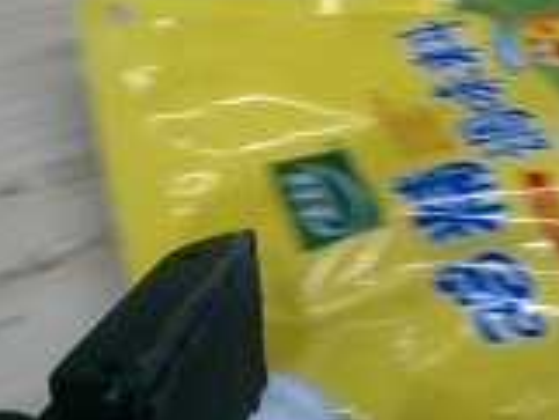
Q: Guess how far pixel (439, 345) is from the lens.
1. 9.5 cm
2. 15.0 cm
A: 2
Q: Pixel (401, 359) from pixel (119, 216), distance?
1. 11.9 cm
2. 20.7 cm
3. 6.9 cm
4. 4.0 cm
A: 3
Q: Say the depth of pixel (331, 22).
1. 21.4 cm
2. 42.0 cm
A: 1
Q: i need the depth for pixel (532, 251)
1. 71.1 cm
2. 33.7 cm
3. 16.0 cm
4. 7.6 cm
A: 3
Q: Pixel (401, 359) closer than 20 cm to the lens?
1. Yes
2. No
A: 1
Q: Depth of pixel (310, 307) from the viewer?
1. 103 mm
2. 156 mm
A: 2
